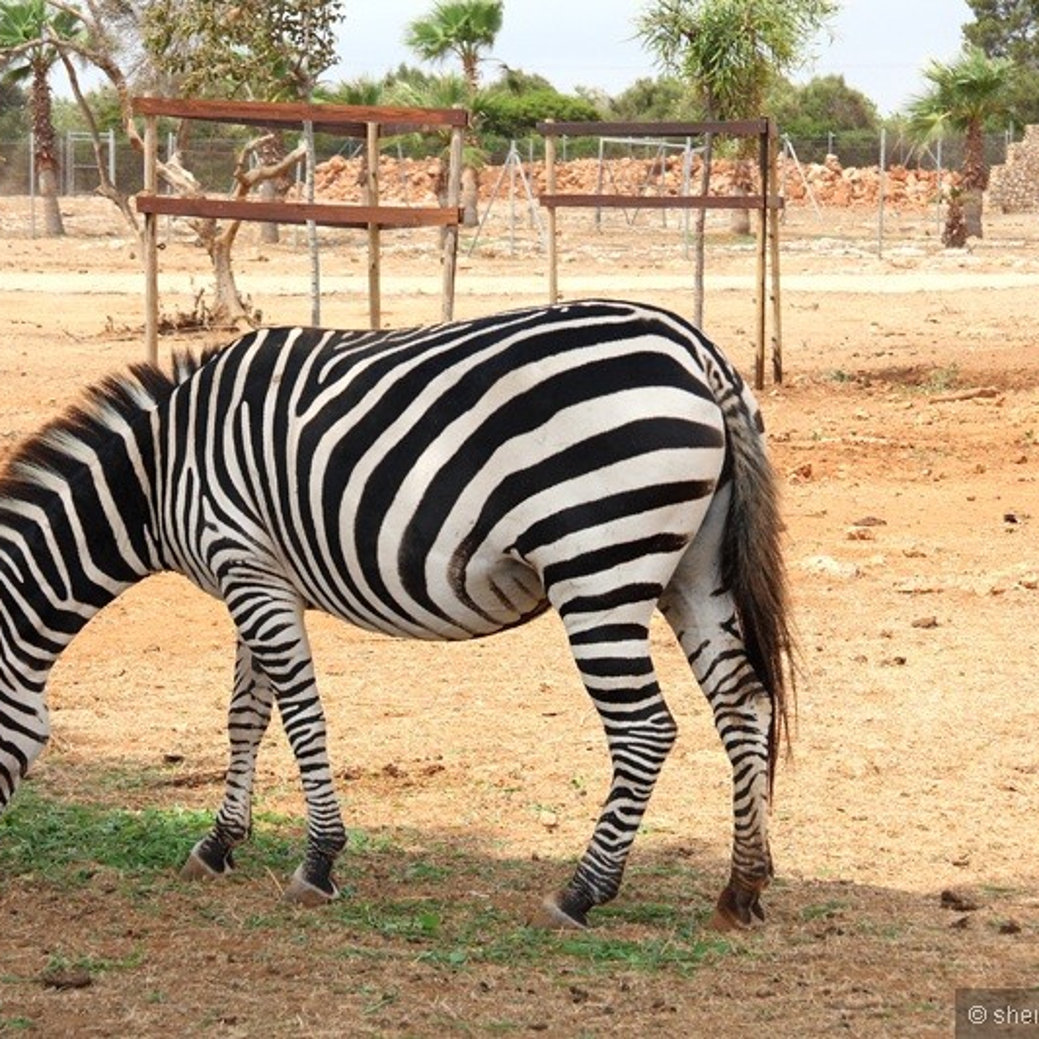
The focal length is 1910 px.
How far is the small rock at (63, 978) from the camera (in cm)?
486.7
